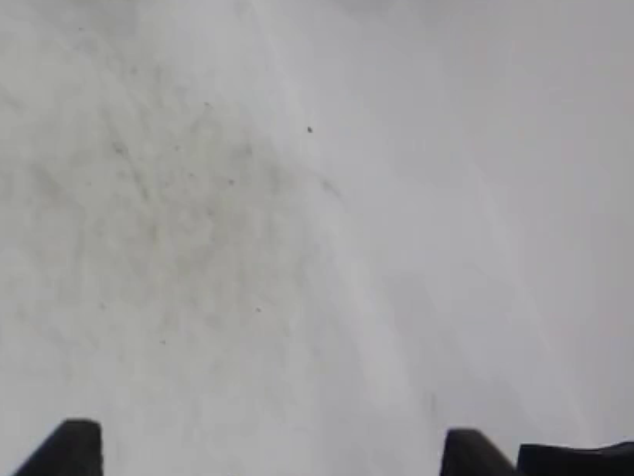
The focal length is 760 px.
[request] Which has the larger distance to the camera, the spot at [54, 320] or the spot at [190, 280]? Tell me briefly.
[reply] The spot at [190, 280].
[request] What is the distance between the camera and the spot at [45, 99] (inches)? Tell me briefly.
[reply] Roughly 12.8 inches from the viewpoint.
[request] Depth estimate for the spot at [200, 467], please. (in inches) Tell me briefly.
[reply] 12.1 inches, roughly.
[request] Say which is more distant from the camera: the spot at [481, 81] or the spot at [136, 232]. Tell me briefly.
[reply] The spot at [481, 81] is the farther one.
